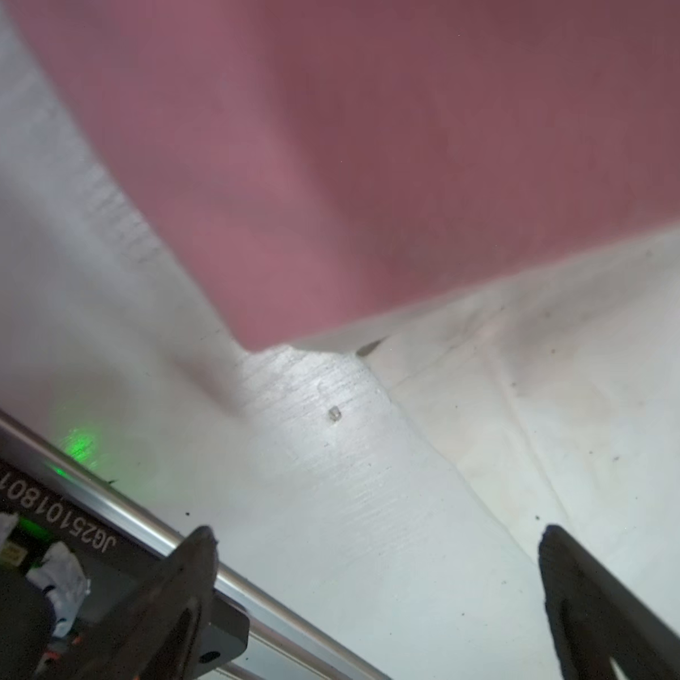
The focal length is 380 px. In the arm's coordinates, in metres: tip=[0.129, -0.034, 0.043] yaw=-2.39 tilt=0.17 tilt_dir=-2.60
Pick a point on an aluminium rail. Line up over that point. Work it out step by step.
Aluminium rail: pixel (7, 434)
Spot straight below the gripper: (353, 437)
Gap right in the image ≈ -0.097 m
Gap up in the image ≈ 0.016 m
Image right, in the arm's axes = (cos(yaw), sin(yaw)) = (cos(-2.39), sin(-2.39)) = (-0.731, -0.683)
Image up, in the arm's axes = (-sin(yaw), cos(yaw)) = (0.683, -0.731)
Move = gap right × image right + gap up × image up = -0.097 × (-0.731, -0.683) + 0.016 × (0.683, -0.731) = (0.082, 0.055) m
Goal = tip + move = (0.129, -0.034) + (0.082, 0.055) = (0.211, 0.021) m
Length of the move = √(0.082² + 0.055²) = 0.099 m
Lined up before moving (within 0.02 m)? 0.099 ≥ 0.02, so no
